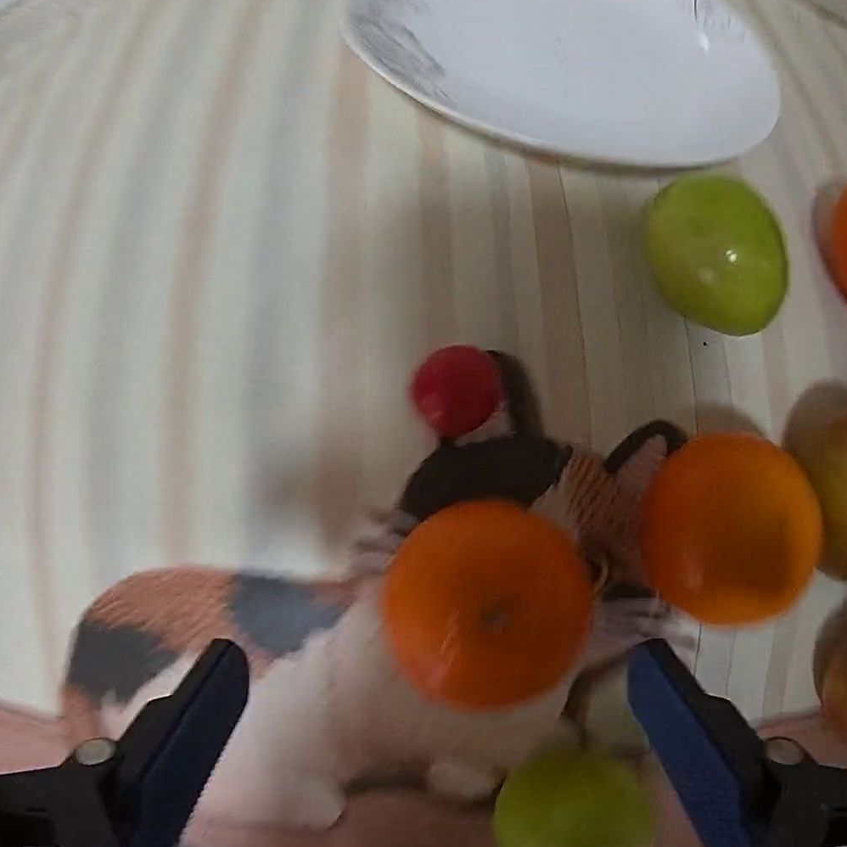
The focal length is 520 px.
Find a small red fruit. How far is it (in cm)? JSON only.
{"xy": [457, 386], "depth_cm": 13.2}
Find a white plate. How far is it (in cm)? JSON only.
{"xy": [585, 64], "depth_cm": 13.4}
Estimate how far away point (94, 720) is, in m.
0.14
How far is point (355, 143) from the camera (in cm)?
13.9
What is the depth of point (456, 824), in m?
0.14
